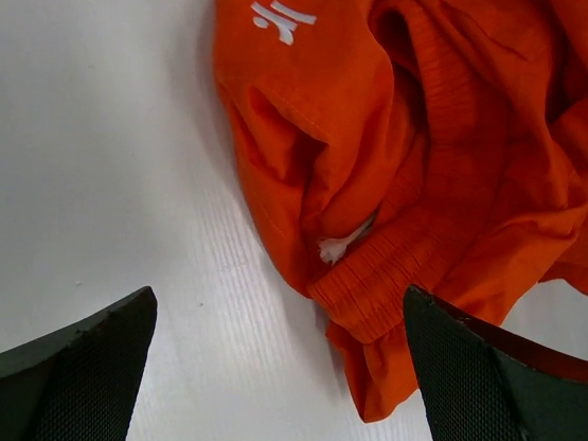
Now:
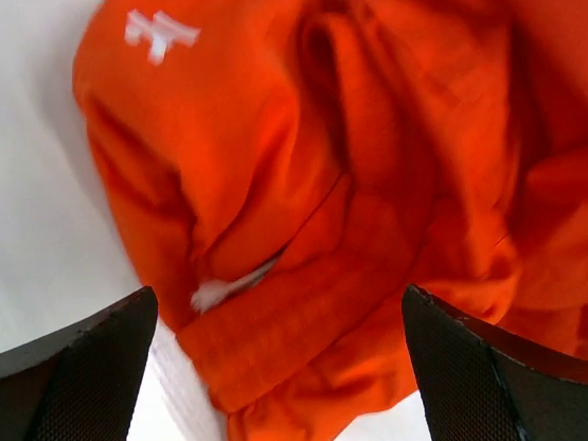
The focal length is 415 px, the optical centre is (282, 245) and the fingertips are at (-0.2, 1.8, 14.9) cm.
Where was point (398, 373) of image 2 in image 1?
[506, 293]
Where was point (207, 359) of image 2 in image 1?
[345, 302]
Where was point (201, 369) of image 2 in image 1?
[340, 310]
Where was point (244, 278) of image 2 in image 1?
[353, 233]
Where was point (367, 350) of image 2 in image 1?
[476, 277]
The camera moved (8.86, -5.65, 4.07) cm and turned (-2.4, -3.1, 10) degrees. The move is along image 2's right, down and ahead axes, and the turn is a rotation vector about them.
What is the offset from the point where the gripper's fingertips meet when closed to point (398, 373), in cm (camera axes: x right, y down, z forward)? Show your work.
In image 1: (506, 293)
Lens distortion: small
Without the rotation = (506, 293) rotated by (2.4, 3.1, -10) degrees = (539, 234)
Shift in x = 539 - 398 = 141 px
Pixels from centre = 539 - 282 = 257 px
Depth = (focal length * move right - pixels from centre * move ahead) / shift = (415 * 8.86 - 257 * 4.07) / 141 = (3676.9 - 1045.99) / 141 = 2630.91 / 141 = 18.7 cm
Right of the camera = (x - centre x) * depth / focal length = (398 - 282) * 18.7 / 415 = 5.2 cm
Down from the camera = (y - centre y) * depth / focal length = (373 - 245) * 18.7 / 415 = 5.8 cm
From the fingertips = (right, down, depth) - fingertips = (5.2, 5.8, 18.7) - (-0.2, 1.8, 14.9) = (5.4, 4.0, 3.8) cm
Would the fingertips close on that exact spot? no
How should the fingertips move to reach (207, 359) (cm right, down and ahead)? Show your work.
In image 1: (345, 302)
Lens distortion: small
Without the rotation = (345, 302) rotated by (2.4, 3.1, -10) degrees = (375, 271)
Shift in x = 375 - 207 = 168 px
Pixels from centre = 375 - 282 = 93 px
Depth = (focal length * move right - pixels from centre * move ahead) / shift = (415 * 8.86 - 93 * 4.07) / 168 = (3676.9 - 378.51) / 168 = 3298.39 / 168 = 19.6 cm
Right of the camera = (x - centre x) * depth / focal length = (207 - 282) * 19.6 / 415 = -3.5 cm
Down from the camera = (y - centre y) * depth / focal length = (359 - 245) * 19.6 / 415 = 5.4 cm
From the fingertips = (right, down, depth) - fingertips = (-3.5, 5.4, 19.6) - (-0.2, 1.8, 14.9) = (-3.3, 3.6, 4.7) cm
Would the fingertips close on that exact spot? no
